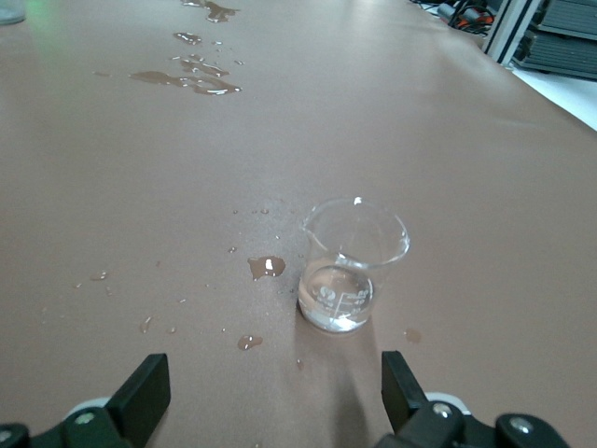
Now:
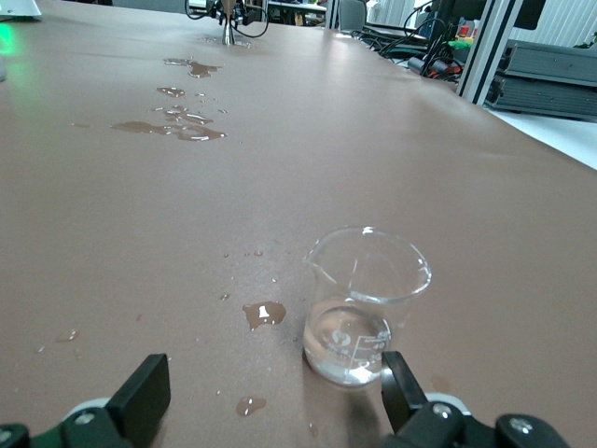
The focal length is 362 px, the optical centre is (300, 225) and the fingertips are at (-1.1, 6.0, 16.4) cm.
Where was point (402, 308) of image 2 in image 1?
[382, 272]
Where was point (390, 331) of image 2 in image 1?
[372, 290]
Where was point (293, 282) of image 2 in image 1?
[294, 239]
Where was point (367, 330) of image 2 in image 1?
[354, 287]
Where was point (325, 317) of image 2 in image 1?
[318, 274]
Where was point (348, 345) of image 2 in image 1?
[333, 300]
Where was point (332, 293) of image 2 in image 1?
[324, 255]
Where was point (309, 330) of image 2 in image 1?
[302, 284]
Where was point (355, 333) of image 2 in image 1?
[341, 290]
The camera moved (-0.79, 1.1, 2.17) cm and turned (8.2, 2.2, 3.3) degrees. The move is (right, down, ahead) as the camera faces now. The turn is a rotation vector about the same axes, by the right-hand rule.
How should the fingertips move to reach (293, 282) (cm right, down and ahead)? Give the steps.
In image 1: (294, 239)
Lens distortion: small
With the camera's turn undone = (294, 239) rotated by (-8.2, -2.2, -3.3) degrees = (282, 292)
Shift in x = 282 − 293 = -11 px
Pixels from centre = 282 − 300 = -18 px
Depth = (focal length × move right − pixels from centre × move ahead) / shift = (362 × (-0.79) − (-18) × 2.17) / (-11) = (-285.98 − (-39.06)) / (-11) = -246.92 / (-11) = 22.4 cm
Right of the camera = (x − centre x) × depth / focal length = (293 − 300) × 22.4 / 362 = -0.4 cm
Down from the camera = (y − centre y) × depth / focal length = (282 − 225) × 22.4 / 362 = 3.5 cm
Offset = (right, down, depth) − fingertips = (-0.4, 3.5, 22.4) − (-1.1, 6.0, 16.4) = (0.7, -2.5, 6.0) cm
Is that point where the fingertips would close? no
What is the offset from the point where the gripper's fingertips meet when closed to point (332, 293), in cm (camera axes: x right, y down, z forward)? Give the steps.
In image 1: (324, 255)
Lens distortion: small
With the camera's turn undone = (324, 255) rotated by (-8.2, -2.2, -3.3) degrees = (314, 307)
Shift in x = 314 − 332 = -18 px
Pixels from centre = 314 − 300 = 14 px
Depth = (focal length × move right − pixels from centre × move ahead) / shift = (362 × (-0.79) − 14 × 2.17) / (-18) = (-285.98 − 30.38) / (-18) = -316.36 / (-18) = 17.6 cm
Right of the camera = (x − centre x) × depth / focal length = (332 − 300) × 17.6 / 362 = 1.6 cm
Down from the camera = (y − centre y) × depth / focal length = (293 − 225) × 17.6 / 362 = 3.3 cm
Offset = (right, down, depth) − fingertips = (1.6, 3.3, 17.6) − (-1.1, 6.0, 16.4) = (2.7, -2.7, 1.2) cm
Is that point where the fingertips would close? no
